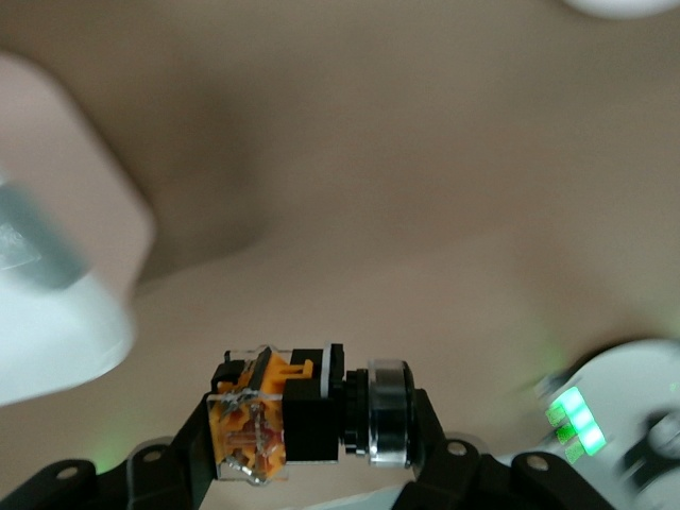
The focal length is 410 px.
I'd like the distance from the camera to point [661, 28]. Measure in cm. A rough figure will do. Point [661, 28] sits about 31 cm away.
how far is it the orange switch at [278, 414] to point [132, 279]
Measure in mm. The distance is about 254 mm.
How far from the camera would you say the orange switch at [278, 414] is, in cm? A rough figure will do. The depth is 13 cm.
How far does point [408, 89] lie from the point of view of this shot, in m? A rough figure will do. 0.33 m from the camera.
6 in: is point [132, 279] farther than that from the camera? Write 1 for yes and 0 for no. 1
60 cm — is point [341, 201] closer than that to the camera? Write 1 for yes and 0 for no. 1
